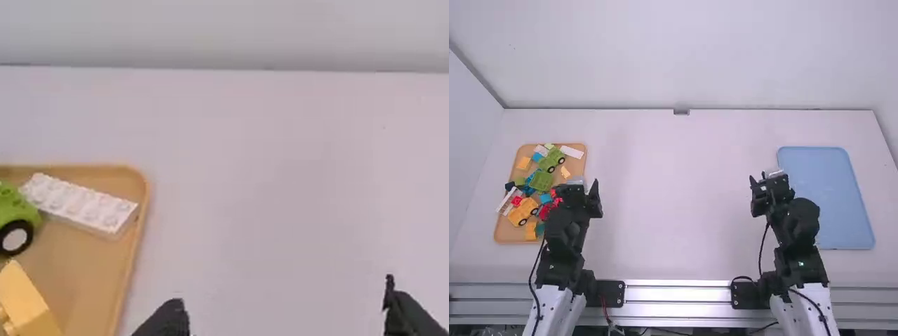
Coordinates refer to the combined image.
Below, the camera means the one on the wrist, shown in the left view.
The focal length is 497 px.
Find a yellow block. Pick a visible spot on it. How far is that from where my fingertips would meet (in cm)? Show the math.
Where the fingertips would meet: at (287, 321), depth ≈ 9.5 cm
Yellow block: at (27, 309), depth ≈ 28.3 cm
Ahead = object depth - fingertip depth = 28.3 - 9.5 = 18.8 cm
Right of the fingertips ≈ -14.9 cm
Down from the fingertips ≈ 6.3 cm
Straight-line distance = sqrt(ahead^2 + right^2 + down^2) = sqrt(18.8^2 + (-14.9)^2 + 6.3^2) = 24.8 cm
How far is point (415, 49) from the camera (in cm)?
56.5
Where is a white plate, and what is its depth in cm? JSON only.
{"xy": [81, 203], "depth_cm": 37.7}
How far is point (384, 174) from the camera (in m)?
0.424
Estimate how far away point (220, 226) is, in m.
0.377
